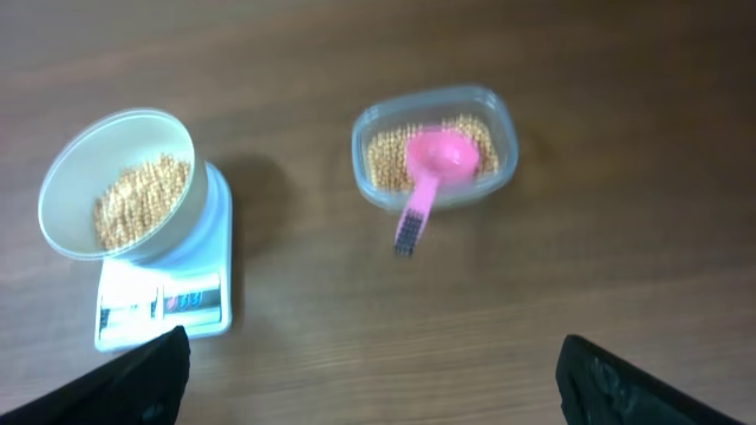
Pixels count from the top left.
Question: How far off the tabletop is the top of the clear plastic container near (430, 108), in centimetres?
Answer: 7.5

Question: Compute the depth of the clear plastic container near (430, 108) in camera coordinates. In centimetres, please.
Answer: 41.3

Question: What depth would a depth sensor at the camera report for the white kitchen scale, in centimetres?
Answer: 41.4

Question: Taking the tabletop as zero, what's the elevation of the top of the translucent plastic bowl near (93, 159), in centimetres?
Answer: 10.2

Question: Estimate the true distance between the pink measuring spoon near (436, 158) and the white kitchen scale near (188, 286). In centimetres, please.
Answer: 30.3

